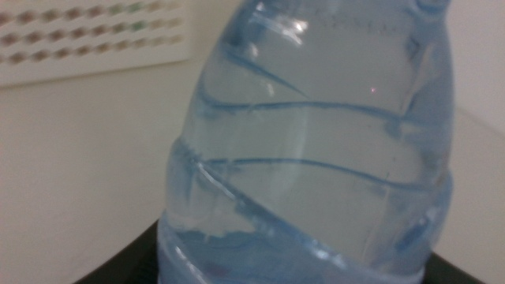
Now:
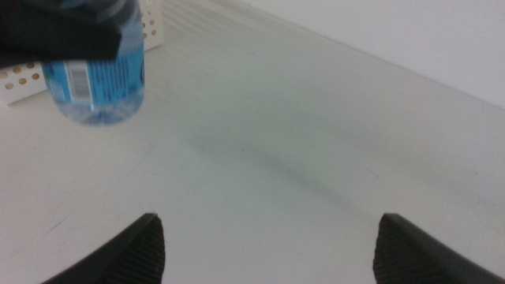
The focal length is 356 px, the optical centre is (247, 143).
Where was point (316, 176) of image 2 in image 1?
out of view
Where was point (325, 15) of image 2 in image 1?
[468, 70]
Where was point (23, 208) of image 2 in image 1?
out of view
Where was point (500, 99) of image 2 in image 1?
out of view
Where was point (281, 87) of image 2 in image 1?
[371, 183]
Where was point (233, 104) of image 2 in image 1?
[274, 197]
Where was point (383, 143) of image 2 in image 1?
out of view
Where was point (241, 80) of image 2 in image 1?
[299, 150]
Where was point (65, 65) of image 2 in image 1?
moved
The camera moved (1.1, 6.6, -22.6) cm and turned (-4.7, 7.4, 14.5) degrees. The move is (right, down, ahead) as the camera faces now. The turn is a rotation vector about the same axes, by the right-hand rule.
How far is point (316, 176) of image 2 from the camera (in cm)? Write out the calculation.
In image 1: out of view, so can't triangulate
Estimated depth ≈ 38.0 cm
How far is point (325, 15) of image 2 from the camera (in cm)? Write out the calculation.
In image 1: (468, 70)
Lens distortion: small
Without the rotation = (468, 70) rotated by (4.7, -7.4, -14.5) degrees = (387, -1)
Disparity in x = 387 - 325 = 62 px
Pixels from centre = 387 - 247 = 140 px
Depth = (focal length × move right - pixels from centre × move ahead) / disparity = (356 × 1.1 - 140 × (-22.6)) / 62 = (391.6 - (-3164)) / 62 = 3555.6 / 62 = 57.3 cm
